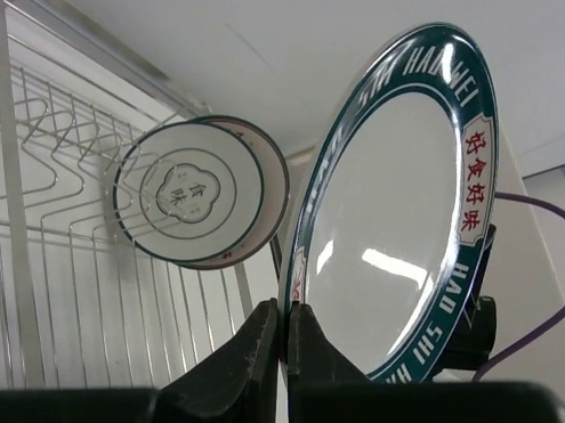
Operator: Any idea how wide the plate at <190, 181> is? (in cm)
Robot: 18.4 cm.
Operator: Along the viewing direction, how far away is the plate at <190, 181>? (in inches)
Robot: 21.6 in.
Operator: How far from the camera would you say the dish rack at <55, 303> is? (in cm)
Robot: 42.9 cm.
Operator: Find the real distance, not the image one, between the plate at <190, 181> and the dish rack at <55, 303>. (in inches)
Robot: 8.2 in.
